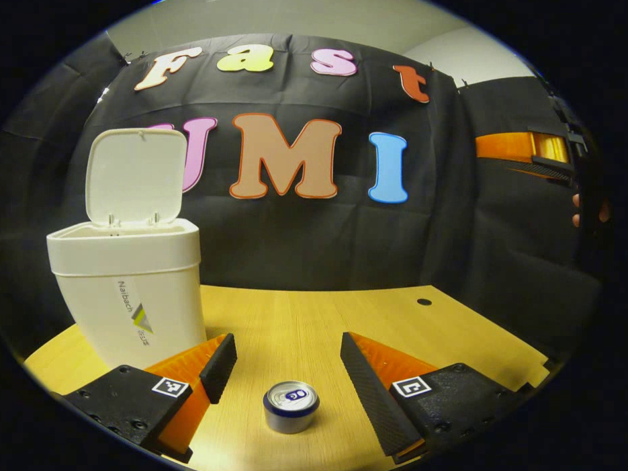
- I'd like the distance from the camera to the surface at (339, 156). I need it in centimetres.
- about 61.4 cm
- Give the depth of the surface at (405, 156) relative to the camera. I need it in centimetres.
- about 62.9 cm
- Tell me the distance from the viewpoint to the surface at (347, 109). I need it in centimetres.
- about 58.0 cm
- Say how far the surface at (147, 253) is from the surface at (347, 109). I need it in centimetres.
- about 70.6 cm
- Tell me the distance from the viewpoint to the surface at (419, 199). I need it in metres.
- about 0.655 m
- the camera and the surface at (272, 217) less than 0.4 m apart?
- no
